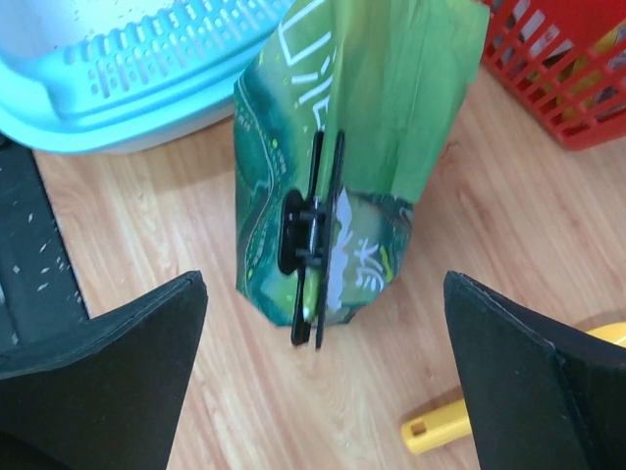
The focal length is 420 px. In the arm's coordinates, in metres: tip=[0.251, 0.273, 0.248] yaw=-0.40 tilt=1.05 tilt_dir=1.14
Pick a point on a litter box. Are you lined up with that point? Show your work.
Litter box: at (95, 76)
Going straight down, the gripper lands at: (308, 287)
Gap right in the picture ≈ -0.153 m
Gap up in the picture ≈ 0.154 m
Picture right, in the arm's axes = (cos(yaw), sin(yaw)) = (cos(-0.40), sin(-0.40)) = (0.921, -0.389)
Picture up, in the arm's axes = (-sin(yaw), cos(yaw)) = (0.389, 0.921)
Move = gap right * picture right + gap up * picture up = -0.153 * (0.921, -0.389) + 0.154 * (0.389, 0.921) = (-0.081, 0.201) m
Goal = tip + move = (0.251, 0.273) + (-0.081, 0.201) = (0.170, 0.474) m
Length of the move = sqrt((-0.081)^2 + 0.201^2) = 0.217 m
Lined up (within 0.02 m)? 0.217 >= 0.02, so no
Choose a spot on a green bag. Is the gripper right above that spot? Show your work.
Green bag: at (361, 73)
Going straight down, the gripper lands at: (308, 287)
Gap right in the picture ≈ 0.025 m
Gap up in the picture ≈ 0.102 m
Picture right, in the arm's axes = (cos(yaw), sin(yaw)) = (cos(-0.40), sin(-0.40)) = (0.921, -0.389)
Picture up, in the arm's axes = (-sin(yaw), cos(yaw)) = (0.389, 0.921)
Move = gap right * picture right + gap up * picture up = 0.025 * (0.921, -0.389) + 0.102 * (0.389, 0.921) = (0.063, 0.084) m
Goal = tip + move = (0.251, 0.273) + (0.063, 0.084) = (0.314, 0.357) m
Length of the move = sqrt(0.063^2 + 0.084^2) = 0.105 m
Lined up (within 0.02 m)? 0.105 >= 0.02, so no
